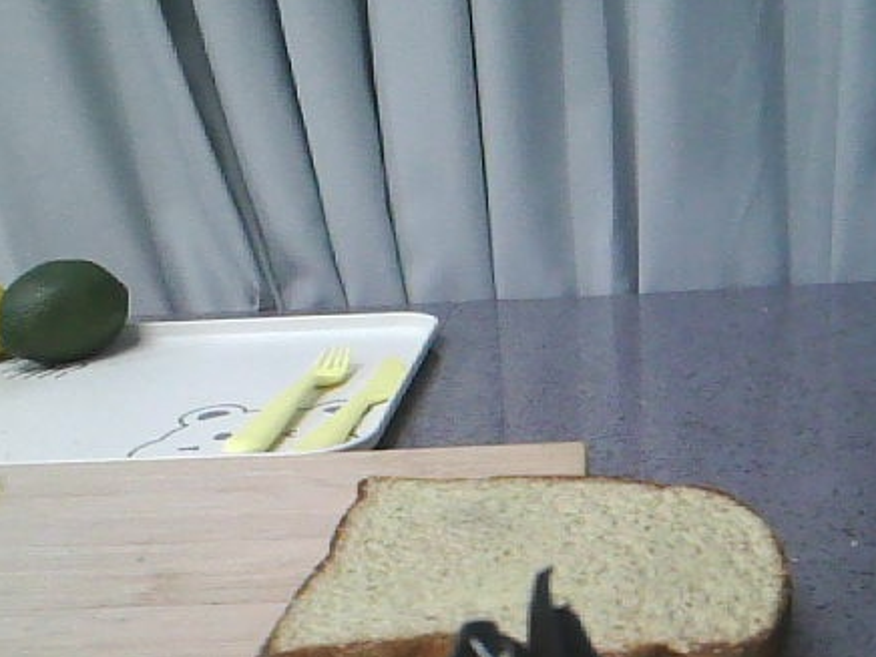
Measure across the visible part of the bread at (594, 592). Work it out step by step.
True size ≈ 14.1 cm
Edge pixels: (295, 597), (789, 590)
Size in the image = sqrt((789 - 295)^2 + (597 - 590)^2) = 494 px
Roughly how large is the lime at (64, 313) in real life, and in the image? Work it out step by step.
True size ≈ 6.8 cm
Edge pixels: (64, 260), (64, 362)
Size in the image = 362 - 260 = 102 px
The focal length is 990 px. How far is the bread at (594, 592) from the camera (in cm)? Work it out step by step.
Depth = focal length * true size / size in the image = 990 * 14.1 / 494 = 28.3 cm
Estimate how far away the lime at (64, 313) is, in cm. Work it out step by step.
Depth = focal length * true size / size in the image = 990 * 6.8 / 102 = 66.0 cm
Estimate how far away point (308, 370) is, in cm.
58.9
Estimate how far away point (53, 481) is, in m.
0.43
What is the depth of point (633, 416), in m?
0.51
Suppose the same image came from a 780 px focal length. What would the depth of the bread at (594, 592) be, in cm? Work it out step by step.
Depth = focal length * true size / size in the image = 780 * 14.1 / 494 = 22.3 cm
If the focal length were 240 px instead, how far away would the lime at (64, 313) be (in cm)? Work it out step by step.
Depth = focal length * true size / size in the image = 240 * 6.8 / 102 = 16.0 cm
